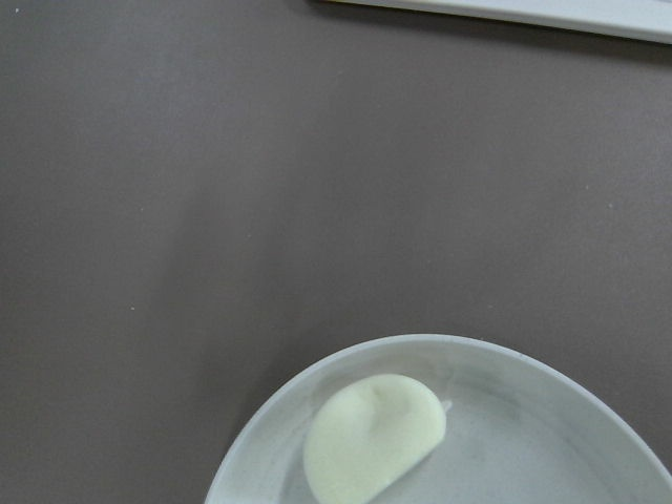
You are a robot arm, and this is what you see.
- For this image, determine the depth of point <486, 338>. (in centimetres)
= 23.7
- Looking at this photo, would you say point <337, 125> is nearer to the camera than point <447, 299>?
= No.
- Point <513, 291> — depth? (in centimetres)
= 24.2
